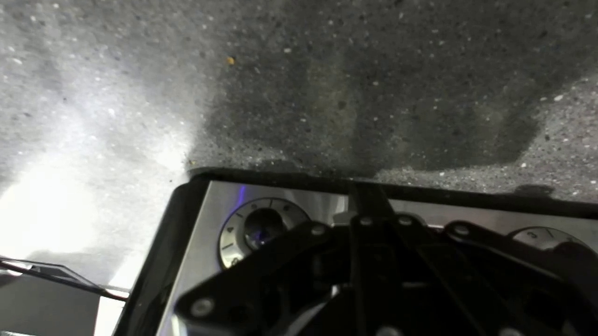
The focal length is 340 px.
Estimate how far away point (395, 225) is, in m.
0.125
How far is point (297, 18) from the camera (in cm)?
12.8
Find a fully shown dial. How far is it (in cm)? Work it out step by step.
Pixel: (264, 227)
Opposite edges: (218, 246), (292, 202)
Apparent size = sqrt((292 - 218)**2 + (246 - 202)**2) = 86 px
Real size ~ 4.4 cm
Distance from the camera = focal length * real size / apparent size = 340 * 4.4 / 86 = 17.4 cm
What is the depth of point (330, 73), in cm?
14.7
